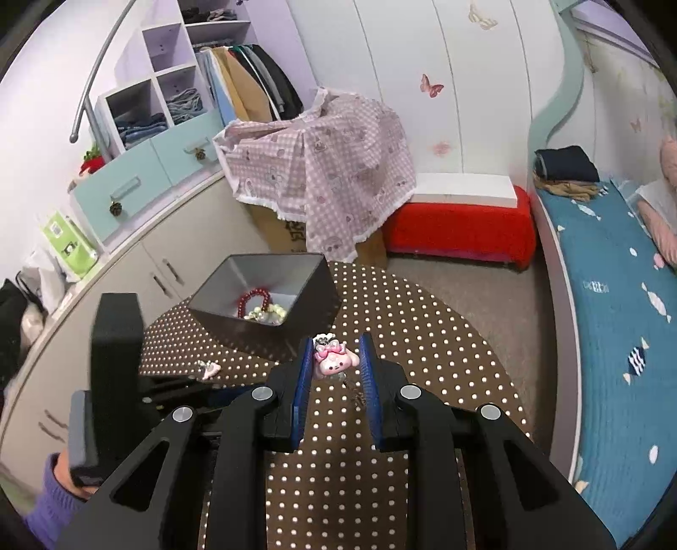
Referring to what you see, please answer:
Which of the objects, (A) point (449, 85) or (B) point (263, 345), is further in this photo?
(A) point (449, 85)

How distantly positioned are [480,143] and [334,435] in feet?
4.78

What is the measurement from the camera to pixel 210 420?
0.07 m

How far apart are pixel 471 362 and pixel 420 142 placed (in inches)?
54.45

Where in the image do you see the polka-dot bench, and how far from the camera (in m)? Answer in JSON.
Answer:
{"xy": [423, 360], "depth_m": 0.215}

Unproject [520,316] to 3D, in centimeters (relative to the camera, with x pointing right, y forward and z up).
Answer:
(82.2, 93.0, -15.0)

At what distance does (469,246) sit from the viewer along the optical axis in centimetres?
115.2

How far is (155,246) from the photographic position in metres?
0.78

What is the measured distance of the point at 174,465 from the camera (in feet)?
0.14

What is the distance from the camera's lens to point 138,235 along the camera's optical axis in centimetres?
72.1

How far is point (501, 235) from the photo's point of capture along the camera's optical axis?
1021mm

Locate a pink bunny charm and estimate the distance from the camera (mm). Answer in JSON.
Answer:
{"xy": [334, 361], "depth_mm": 118}

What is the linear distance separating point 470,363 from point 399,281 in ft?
0.43

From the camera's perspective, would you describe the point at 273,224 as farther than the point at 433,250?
No

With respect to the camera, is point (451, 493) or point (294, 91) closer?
point (451, 493)

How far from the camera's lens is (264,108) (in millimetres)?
1058

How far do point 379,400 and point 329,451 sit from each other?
140 millimetres

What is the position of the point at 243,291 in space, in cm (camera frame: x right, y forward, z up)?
(-12.4, 34.8, -1.3)

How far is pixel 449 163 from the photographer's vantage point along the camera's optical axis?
1.24 meters
